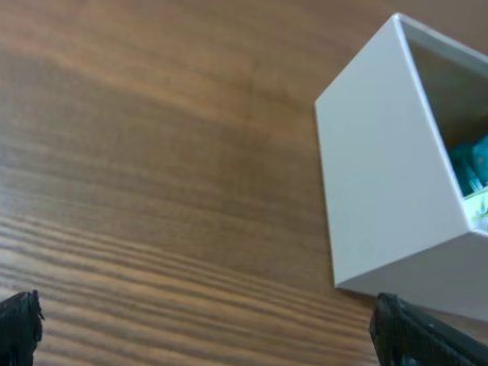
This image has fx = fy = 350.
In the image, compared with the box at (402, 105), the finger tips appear lower.
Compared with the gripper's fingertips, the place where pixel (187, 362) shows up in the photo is lower.
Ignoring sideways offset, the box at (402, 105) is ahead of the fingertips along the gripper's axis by 15 cm.
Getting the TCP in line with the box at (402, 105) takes 13 cm right and 2 cm up.
